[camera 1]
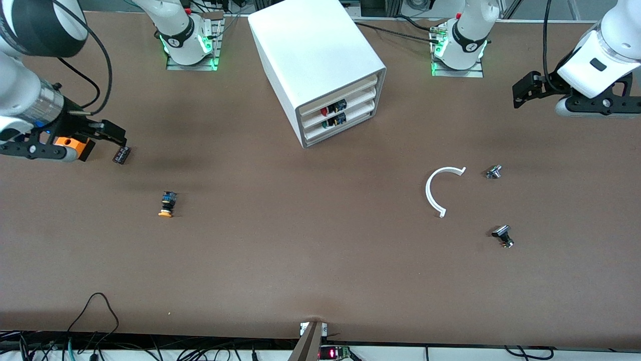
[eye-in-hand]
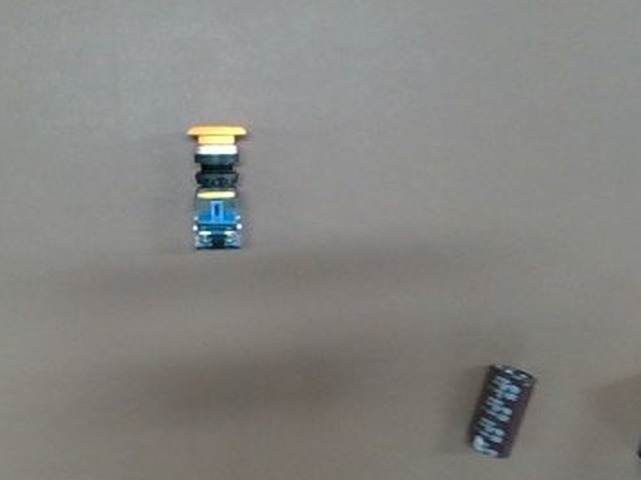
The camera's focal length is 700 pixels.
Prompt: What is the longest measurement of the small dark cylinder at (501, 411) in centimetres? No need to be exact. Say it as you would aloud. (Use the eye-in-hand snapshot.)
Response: Seven centimetres

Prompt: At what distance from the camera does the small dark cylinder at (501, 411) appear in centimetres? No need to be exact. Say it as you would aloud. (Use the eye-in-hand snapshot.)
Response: Forty-nine centimetres

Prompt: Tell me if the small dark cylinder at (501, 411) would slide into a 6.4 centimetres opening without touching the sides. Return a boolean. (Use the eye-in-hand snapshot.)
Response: True

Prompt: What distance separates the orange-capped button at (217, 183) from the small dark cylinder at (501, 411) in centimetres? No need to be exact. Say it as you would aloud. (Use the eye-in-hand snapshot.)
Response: Twenty-six centimetres

